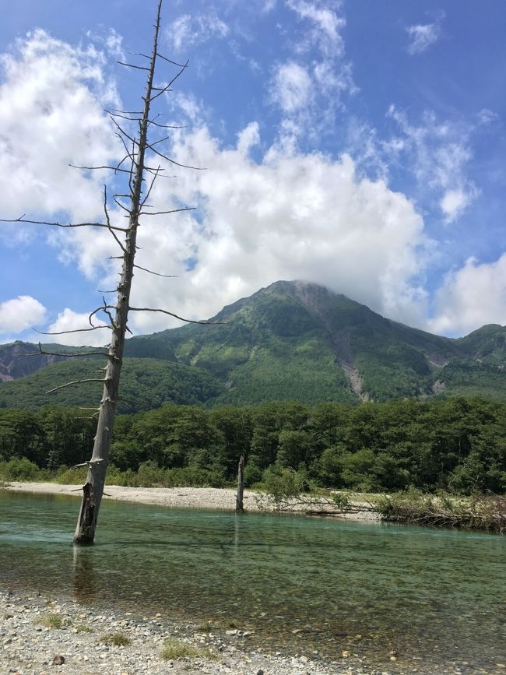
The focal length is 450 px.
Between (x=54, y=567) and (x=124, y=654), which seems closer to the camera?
(x=124, y=654)

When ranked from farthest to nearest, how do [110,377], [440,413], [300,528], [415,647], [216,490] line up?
1. [440,413]
2. [216,490]
3. [300,528]
4. [110,377]
5. [415,647]

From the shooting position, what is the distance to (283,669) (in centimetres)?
628

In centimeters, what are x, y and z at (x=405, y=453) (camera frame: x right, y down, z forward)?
(2345, 1787, 6912)

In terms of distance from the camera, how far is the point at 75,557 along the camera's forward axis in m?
13.7

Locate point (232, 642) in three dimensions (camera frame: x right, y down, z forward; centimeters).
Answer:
(-34, 497, 731)

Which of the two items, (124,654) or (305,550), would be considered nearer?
(124,654)

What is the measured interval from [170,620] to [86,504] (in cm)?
818

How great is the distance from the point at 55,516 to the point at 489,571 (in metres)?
24.3

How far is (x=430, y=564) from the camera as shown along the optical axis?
16.7m

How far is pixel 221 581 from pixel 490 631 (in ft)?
20.8

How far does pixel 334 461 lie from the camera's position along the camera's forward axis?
225 feet

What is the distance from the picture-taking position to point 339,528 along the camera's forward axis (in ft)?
96.1

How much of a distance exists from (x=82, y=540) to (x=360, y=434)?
6529 cm

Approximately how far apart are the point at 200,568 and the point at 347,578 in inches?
174

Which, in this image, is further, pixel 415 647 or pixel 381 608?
pixel 381 608

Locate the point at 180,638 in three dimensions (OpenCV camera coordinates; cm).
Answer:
(-120, 494, 737)

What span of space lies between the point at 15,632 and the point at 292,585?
7050mm

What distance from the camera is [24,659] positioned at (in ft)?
19.9

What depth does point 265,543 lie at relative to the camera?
803 inches

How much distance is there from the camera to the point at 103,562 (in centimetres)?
1337

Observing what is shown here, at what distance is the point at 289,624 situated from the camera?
8547mm

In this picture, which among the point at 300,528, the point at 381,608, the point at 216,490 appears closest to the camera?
the point at 381,608
